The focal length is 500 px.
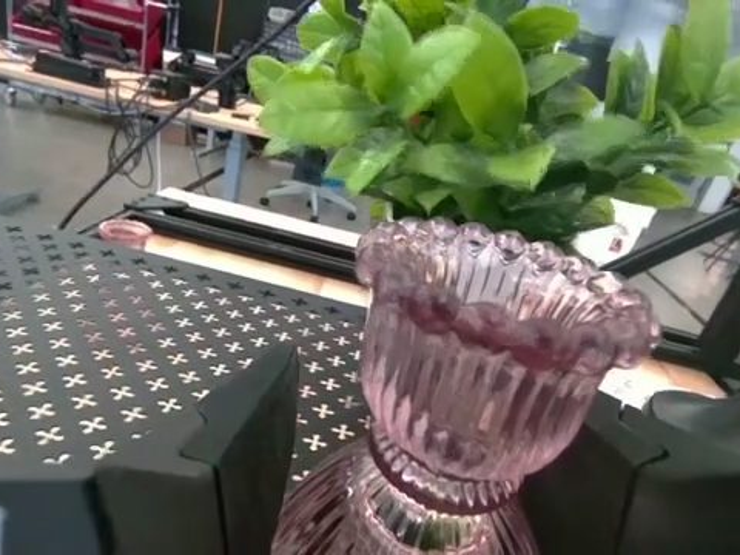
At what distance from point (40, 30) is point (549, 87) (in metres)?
2.694

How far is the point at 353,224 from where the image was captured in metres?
3.595

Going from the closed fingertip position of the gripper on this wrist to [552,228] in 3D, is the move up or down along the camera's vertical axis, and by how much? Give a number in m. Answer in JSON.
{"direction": "up", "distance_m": 0.033}

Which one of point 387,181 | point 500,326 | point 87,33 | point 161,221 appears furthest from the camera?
point 87,33

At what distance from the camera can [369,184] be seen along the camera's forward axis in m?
0.112

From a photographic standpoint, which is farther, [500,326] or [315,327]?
[315,327]

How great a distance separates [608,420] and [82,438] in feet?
0.436

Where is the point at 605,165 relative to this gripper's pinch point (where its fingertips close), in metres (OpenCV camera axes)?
(0.050, -0.046, 0.010)

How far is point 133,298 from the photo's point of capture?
0.683ft

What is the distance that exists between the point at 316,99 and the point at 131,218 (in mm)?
566

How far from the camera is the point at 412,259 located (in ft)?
0.225

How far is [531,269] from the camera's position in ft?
0.232

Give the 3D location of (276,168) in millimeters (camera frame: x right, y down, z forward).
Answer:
(-722, -837, 3828)

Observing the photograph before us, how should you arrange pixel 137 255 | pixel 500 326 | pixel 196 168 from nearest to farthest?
pixel 500 326 < pixel 137 255 < pixel 196 168

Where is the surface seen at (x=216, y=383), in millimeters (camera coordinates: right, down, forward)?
(-54, 37, 172)

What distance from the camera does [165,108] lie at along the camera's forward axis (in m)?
1.803

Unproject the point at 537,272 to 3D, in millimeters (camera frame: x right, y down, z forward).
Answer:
(23, -1, 70)

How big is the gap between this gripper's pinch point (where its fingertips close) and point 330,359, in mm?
97

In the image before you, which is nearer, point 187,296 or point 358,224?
point 187,296

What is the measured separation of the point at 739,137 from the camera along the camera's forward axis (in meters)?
0.110

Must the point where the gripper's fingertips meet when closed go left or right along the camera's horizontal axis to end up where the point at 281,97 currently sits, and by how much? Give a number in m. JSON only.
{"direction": "left", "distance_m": 0.025}

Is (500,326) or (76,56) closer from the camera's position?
(500,326)

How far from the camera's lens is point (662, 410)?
0.210 meters

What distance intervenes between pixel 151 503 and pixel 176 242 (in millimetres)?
596

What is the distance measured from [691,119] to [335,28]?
101mm

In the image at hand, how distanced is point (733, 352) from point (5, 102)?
4.920m

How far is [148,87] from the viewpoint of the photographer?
1.845m
